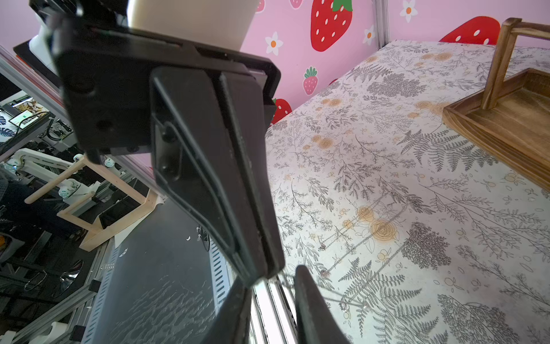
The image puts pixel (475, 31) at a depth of 52 centimetres.
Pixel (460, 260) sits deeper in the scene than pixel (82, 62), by 20 centimetres.
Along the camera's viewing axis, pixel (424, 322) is 24 centimetres out.
